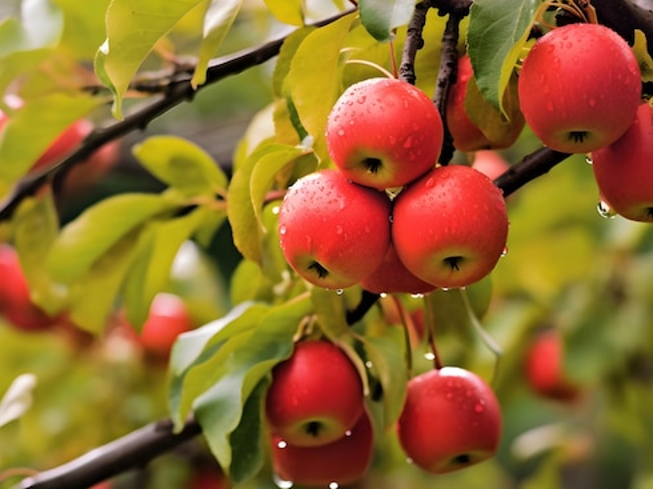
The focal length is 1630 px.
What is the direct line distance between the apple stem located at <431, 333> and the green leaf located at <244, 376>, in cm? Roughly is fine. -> 11
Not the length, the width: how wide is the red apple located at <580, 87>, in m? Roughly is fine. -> 0.05
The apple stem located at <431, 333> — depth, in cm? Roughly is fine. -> 76
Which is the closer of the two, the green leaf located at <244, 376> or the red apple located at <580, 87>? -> red apple
